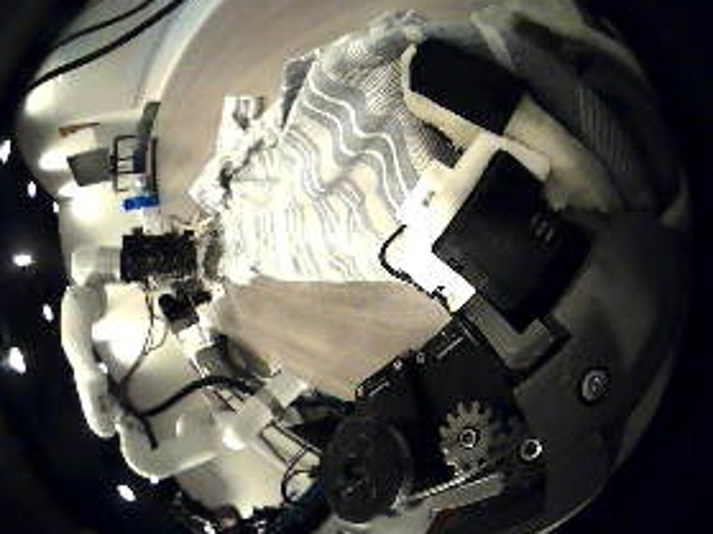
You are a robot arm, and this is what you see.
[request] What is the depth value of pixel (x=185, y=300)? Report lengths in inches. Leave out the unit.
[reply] 11.2
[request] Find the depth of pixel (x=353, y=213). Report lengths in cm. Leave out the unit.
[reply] 21.5
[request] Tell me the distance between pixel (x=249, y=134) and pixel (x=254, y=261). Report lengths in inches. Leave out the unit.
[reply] 8.1
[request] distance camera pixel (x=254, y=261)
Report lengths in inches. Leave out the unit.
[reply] 11.9
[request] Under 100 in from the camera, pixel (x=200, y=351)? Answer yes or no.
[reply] Yes.
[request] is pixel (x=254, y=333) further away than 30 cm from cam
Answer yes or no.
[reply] Yes.
